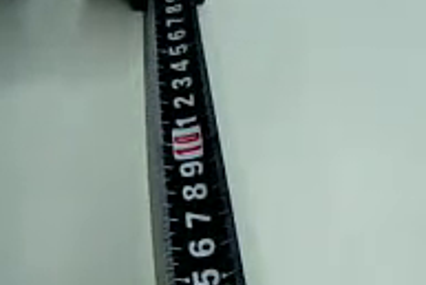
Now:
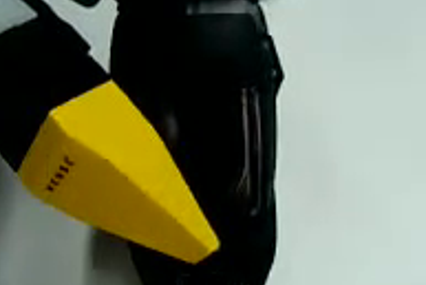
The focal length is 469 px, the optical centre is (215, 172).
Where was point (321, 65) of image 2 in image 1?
out of view
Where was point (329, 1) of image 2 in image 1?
out of view
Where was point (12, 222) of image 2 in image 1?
out of view
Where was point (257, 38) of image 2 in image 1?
out of view
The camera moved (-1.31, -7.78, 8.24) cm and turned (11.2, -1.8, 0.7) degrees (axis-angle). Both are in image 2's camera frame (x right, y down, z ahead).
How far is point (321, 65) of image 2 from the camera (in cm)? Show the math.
Match in image 1: out of view, so can't triangulate
Estimated depth ≈ 23.8 cm
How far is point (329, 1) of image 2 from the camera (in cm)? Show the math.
Match in image 1: out of view, so can't triangulate
Estimated depth ≈ 28.9 cm
